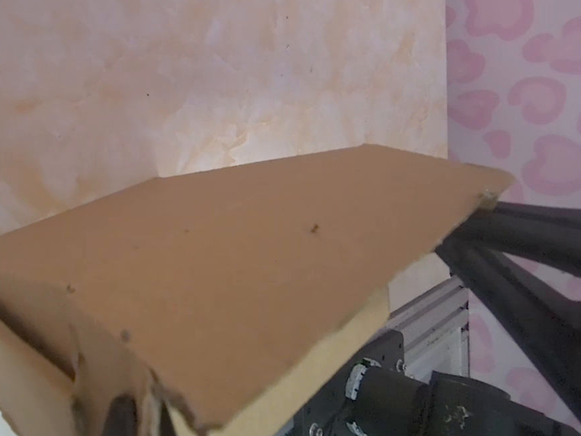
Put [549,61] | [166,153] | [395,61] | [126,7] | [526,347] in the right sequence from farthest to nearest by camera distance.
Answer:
[549,61] > [395,61] > [166,153] > [126,7] > [526,347]

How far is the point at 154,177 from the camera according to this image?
29.9 cm

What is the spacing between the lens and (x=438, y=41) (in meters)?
0.671

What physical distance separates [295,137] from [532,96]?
1.376 ft

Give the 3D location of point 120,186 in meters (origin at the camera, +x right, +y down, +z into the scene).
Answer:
(-0.109, -0.018, 0.275)

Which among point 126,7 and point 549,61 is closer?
point 126,7

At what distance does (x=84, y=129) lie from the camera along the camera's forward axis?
0.249 metres

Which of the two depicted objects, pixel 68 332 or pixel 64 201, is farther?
pixel 64 201

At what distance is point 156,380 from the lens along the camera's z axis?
0.079m

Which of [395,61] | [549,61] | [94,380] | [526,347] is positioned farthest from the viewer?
[549,61]

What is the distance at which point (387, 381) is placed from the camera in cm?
49.4

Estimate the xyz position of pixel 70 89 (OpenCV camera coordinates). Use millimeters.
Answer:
(-128, -71, 239)

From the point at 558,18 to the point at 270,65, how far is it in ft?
1.505

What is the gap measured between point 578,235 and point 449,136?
0.618m

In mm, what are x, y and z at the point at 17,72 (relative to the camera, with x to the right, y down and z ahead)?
(-147, -75, 210)

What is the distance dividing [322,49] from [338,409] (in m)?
0.325

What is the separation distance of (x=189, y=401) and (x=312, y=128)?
1.285 ft

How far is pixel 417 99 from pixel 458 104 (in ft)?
0.504

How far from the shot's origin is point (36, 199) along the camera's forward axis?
0.227 metres

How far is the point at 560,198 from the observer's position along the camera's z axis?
726 millimetres

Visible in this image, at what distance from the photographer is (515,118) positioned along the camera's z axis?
0.729m

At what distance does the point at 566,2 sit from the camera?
0.678m

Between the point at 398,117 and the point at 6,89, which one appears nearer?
the point at 6,89
